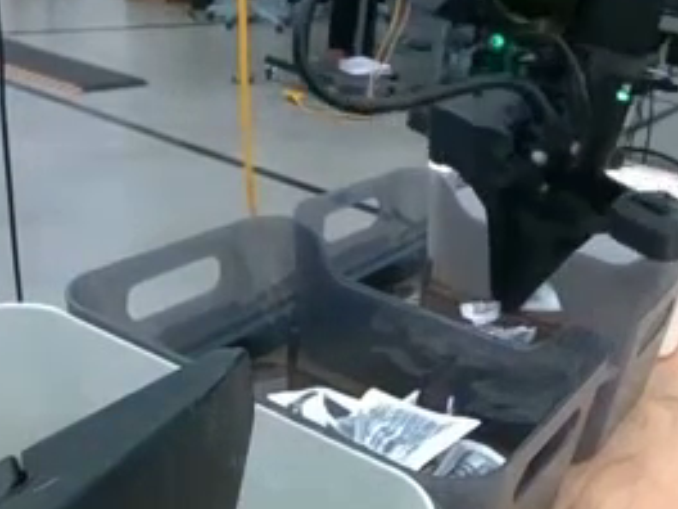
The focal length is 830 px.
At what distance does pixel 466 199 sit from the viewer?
1.693ft

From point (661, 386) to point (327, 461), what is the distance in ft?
0.903

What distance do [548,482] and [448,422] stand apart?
0.048 m

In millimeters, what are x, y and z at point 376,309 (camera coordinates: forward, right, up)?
(407, 20, -27)

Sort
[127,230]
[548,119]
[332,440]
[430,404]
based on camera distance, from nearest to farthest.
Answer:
[332,440]
[548,119]
[430,404]
[127,230]

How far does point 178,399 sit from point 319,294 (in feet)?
1.096

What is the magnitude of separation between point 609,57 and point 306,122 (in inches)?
116.24

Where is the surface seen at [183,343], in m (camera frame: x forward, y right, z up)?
(0.394, -0.068, -0.040)

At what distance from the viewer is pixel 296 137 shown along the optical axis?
3.038 metres

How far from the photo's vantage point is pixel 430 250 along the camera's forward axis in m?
0.541

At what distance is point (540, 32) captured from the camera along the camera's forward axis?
0.357m

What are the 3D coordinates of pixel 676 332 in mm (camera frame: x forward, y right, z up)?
(481, 204, -48)

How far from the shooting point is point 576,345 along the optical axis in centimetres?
35.5

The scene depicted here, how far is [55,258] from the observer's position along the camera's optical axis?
2.044 metres

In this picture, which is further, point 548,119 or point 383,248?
point 383,248

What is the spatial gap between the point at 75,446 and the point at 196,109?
3.265 meters

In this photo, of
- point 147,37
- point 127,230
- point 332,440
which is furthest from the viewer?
point 147,37

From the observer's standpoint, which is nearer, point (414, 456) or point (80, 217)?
point (414, 456)

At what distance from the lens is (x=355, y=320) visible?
41.7 centimetres

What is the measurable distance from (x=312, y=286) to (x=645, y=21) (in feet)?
0.678

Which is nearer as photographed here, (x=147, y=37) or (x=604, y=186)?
(x=604, y=186)

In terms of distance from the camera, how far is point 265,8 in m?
4.090

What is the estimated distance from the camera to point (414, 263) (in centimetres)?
54.0
